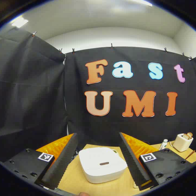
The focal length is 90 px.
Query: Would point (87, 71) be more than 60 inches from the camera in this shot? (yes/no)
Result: no
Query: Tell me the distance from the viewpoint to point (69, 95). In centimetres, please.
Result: about 108.8 centimetres
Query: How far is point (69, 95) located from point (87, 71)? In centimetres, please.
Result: about 40.7 centimetres
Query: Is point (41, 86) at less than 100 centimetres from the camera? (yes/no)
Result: yes
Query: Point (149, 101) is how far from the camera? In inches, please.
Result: about 32.6 inches
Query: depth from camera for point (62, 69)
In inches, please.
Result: about 41.6 inches
